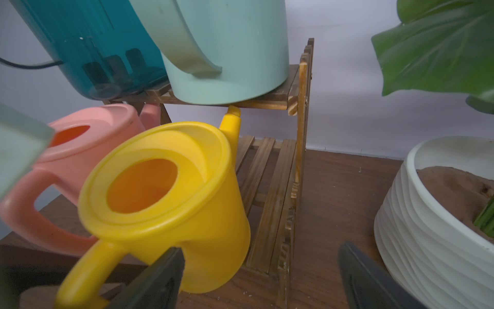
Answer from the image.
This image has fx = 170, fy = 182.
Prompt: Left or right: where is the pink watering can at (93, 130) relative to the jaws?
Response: Left.

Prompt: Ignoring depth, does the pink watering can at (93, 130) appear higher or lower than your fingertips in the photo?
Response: Higher.

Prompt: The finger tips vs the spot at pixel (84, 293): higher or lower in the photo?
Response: Higher.

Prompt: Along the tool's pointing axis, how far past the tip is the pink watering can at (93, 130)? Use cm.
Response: 10.1 centimetres.

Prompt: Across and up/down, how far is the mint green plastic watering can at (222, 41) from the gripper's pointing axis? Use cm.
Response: Left by 2.2 centimetres; up by 10.0 centimetres.

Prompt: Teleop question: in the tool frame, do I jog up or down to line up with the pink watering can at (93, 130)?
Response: Up.

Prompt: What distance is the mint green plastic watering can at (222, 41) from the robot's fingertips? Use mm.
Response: 127 millimetres.

